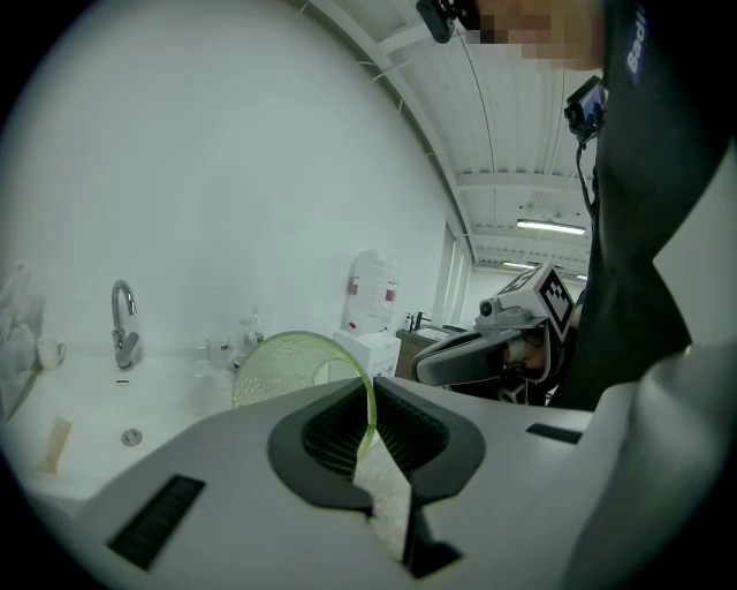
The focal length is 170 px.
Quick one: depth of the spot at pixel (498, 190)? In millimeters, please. 2147 mm or so.
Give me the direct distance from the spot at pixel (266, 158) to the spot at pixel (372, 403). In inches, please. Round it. roughly 34 in
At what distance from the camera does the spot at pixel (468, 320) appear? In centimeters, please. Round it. I'd estimate 464 cm.
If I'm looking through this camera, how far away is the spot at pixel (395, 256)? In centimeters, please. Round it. About 141 cm from the camera.
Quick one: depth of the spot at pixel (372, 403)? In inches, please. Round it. About 4 in from the camera.
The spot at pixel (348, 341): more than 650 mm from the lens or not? yes
